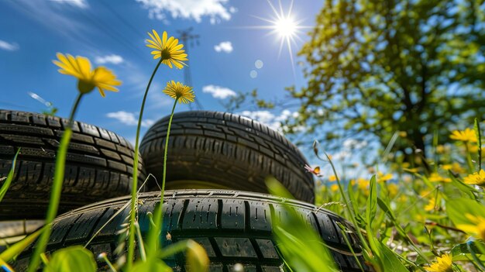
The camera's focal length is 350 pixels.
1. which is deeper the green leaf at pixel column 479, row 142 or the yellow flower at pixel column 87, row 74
the green leaf
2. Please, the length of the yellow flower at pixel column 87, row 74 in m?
close to 0.050 metres
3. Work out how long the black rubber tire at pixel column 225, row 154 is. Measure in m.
Best guess, 0.562 metres.
